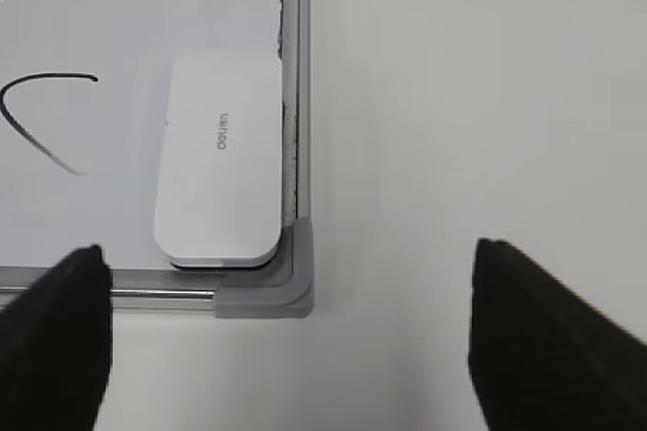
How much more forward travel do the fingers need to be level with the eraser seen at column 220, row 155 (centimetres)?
22.2
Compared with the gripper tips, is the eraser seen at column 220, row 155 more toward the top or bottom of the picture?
top
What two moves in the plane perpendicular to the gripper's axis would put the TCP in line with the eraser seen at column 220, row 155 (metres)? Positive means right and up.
-0.032, -0.078
